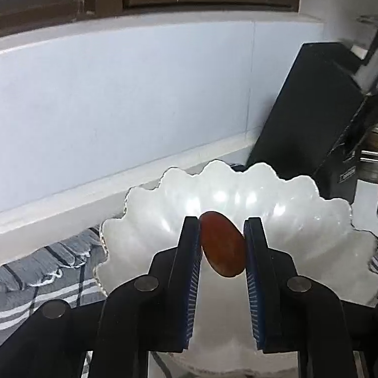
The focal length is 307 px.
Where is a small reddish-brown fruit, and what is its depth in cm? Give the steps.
Position in the image: (221, 243)
Edge pixels: (222, 213), (224, 276)
Apparent size = sqrt((224 - 222)**2 + (276 - 213)**2) = 63 px
Actual size ~ 2.5 cm
Depth = focal length * actual size / apparent size = 307 * 2.5 / 63 = 12.2 cm
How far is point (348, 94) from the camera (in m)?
0.318
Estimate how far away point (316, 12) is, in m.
0.538
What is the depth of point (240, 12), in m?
0.464
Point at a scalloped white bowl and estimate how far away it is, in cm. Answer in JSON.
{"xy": [306, 208], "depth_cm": 37.3}
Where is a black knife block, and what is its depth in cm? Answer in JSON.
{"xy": [321, 113], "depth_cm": 35.5}
